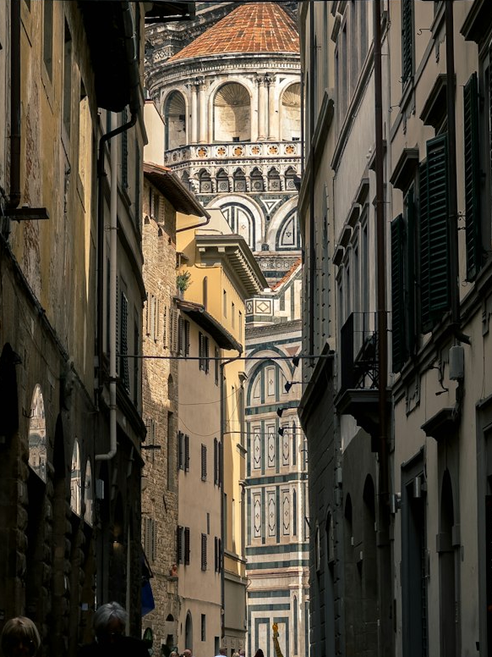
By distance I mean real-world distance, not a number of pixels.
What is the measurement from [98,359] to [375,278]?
462 centimetres

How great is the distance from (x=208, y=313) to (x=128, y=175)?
23746mm

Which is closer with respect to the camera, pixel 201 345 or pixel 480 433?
pixel 480 433

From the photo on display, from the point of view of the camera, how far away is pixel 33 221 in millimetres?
19743

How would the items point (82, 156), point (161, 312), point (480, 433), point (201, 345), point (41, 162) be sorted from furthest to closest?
point (201, 345), point (161, 312), point (82, 156), point (41, 162), point (480, 433)

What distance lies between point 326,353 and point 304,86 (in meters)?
10.1

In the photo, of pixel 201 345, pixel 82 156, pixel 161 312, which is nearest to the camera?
pixel 82 156

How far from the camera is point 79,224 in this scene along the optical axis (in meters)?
26.0

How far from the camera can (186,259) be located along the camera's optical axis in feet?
216

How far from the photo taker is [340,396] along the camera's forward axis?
25717 millimetres

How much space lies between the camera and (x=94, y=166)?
28.5 meters

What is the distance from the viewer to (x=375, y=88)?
24.8m

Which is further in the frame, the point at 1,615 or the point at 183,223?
the point at 183,223

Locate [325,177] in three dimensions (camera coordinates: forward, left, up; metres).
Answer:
(36.05, -1.42, 2.67)

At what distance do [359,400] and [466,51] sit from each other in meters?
8.04

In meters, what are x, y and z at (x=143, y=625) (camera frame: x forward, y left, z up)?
(50.86, 2.56, -7.37)

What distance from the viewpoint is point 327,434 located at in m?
34.5

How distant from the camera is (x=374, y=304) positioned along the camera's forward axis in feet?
88.7

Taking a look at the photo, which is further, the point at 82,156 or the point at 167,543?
the point at 167,543

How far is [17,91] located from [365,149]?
36.4 ft

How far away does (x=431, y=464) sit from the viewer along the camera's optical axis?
20.6 metres

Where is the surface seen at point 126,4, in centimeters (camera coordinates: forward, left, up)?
(2554, 151, 407)

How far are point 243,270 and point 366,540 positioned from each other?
43.9 m
